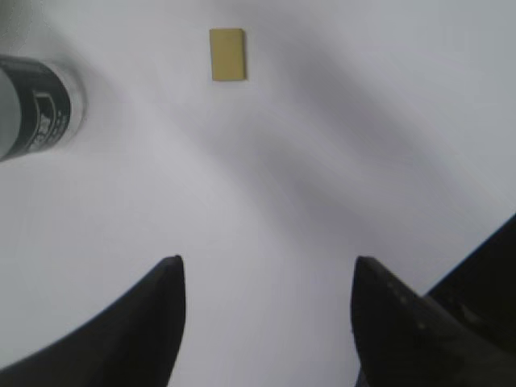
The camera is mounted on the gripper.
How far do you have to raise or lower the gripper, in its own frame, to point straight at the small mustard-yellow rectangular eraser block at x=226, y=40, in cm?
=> up 6.4 cm
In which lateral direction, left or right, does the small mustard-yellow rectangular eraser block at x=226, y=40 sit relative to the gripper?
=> left
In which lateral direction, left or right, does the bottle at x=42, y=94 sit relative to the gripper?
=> left
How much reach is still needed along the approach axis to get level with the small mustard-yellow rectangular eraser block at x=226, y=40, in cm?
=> 15.8 cm
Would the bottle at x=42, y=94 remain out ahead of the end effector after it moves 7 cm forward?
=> yes
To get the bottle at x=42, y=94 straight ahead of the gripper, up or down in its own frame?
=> up
